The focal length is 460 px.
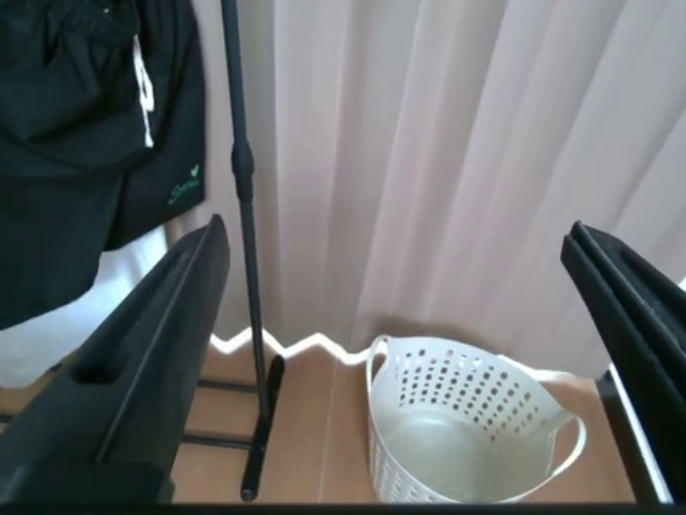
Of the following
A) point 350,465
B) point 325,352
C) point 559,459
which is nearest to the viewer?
point 559,459

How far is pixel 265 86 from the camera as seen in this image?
33.83 inches

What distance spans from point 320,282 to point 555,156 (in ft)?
2.269

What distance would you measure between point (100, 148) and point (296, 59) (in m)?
0.378

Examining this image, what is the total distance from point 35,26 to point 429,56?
1.932ft

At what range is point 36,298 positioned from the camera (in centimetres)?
63.7

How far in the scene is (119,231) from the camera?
2.594 ft

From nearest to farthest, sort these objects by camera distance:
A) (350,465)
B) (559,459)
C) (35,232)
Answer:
(35,232) < (559,459) < (350,465)

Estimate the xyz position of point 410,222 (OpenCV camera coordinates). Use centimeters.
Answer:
(16.5, -8.6, 110.9)

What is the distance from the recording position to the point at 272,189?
3.321 ft

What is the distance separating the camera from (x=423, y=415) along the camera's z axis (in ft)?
4.266

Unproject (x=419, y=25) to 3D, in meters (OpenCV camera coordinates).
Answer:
(0.131, -0.398, 0.776)

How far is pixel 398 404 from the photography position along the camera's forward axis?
1.236 metres

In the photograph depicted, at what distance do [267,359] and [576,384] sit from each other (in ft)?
3.346

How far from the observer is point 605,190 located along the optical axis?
38.59 inches

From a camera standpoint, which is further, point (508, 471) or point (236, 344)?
point (236, 344)

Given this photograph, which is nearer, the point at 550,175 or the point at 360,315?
the point at 550,175

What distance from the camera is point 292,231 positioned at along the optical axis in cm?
111.0

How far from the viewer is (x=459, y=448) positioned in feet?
4.151

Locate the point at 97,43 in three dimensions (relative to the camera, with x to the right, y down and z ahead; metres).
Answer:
(-0.298, -0.261, 0.568)

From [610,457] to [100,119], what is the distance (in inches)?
59.47

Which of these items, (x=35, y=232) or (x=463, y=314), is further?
(x=463, y=314)

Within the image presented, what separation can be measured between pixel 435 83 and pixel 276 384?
913 mm
